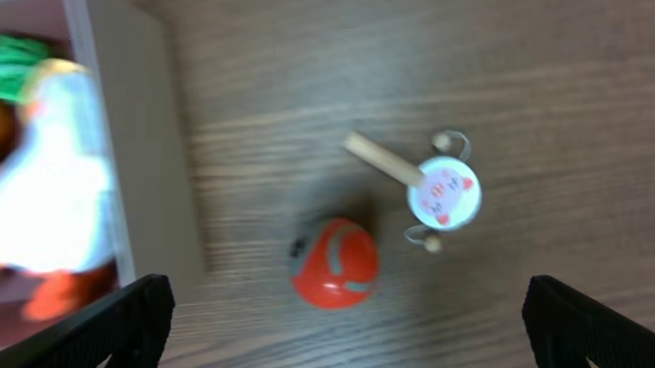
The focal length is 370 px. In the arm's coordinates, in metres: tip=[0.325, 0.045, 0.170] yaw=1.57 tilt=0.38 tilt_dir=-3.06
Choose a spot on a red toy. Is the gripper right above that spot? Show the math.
Red toy: pixel (336, 257)
Spot straight below the gripper: (350, 195)
Error right in the image ≈ -0.007 m
Error up in the image ≈ -0.028 m
Image right, in the arm's axes = (cos(yaw), sin(yaw)) = (cos(1.57), sin(1.57)) = (0.001, 1.000)
Image up, in the arm's axes = (-sin(yaw), cos(yaw)) = (-1.000, 0.001)
Move = error right × image right + error up × image up = -0.007 × (0.001, 1.000) + (-0.028) × (-1.000, 0.001) = (0.028, -0.007) m
New position = tip + move = (0.325, 0.045) + (0.028, -0.007) = (0.353, 0.038) m
Length of the move = √(0.028² + (-0.007)²) = 0.029 m
Lined up (within 0.02 m)? 0.029 ≥ 0.02, so no
